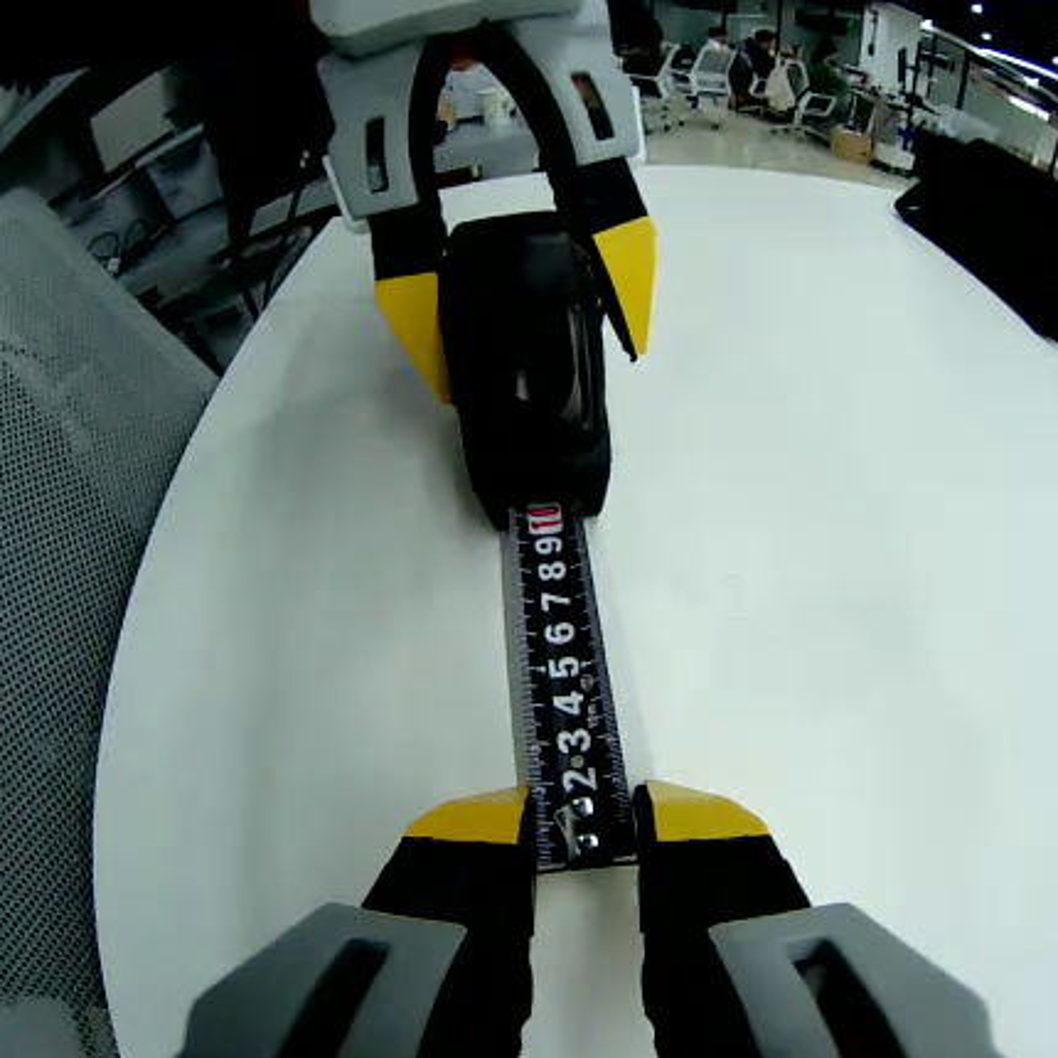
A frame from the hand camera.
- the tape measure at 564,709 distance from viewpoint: 13 cm
